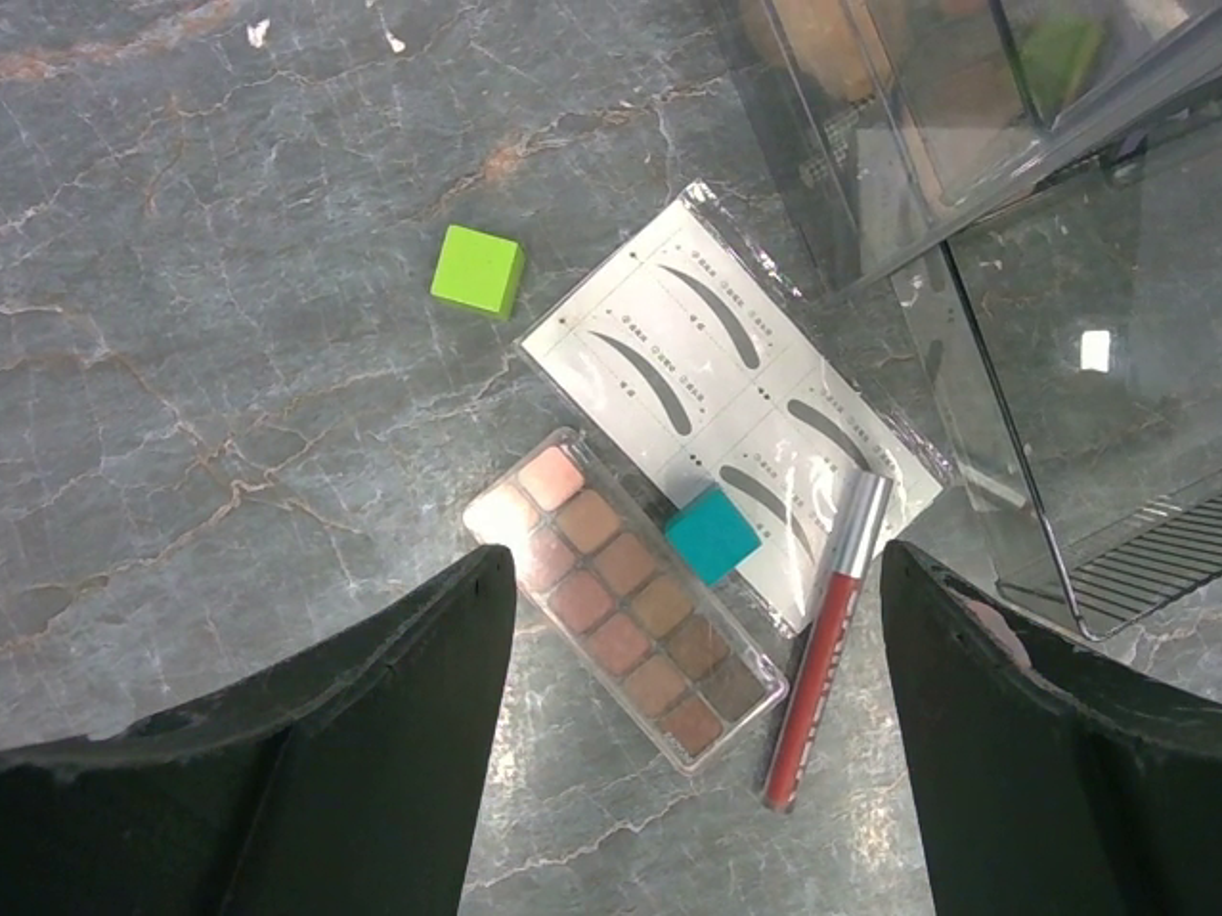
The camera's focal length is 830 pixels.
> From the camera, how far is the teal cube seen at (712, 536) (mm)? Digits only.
288
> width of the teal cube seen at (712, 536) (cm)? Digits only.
2.5
